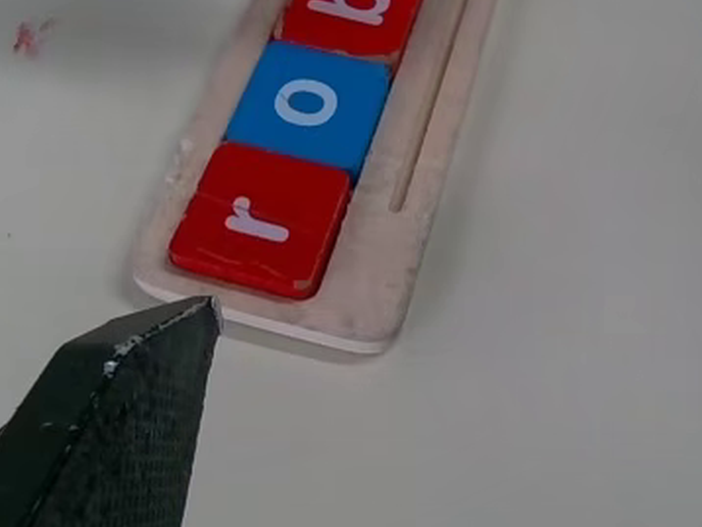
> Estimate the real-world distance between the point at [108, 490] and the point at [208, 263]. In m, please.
0.091m.
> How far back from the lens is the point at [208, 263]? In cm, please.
15.9cm.
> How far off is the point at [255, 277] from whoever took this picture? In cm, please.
15.8cm.
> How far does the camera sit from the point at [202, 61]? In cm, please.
19.0cm.
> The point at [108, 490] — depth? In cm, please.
7.1cm.
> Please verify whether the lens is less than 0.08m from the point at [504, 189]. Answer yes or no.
No.
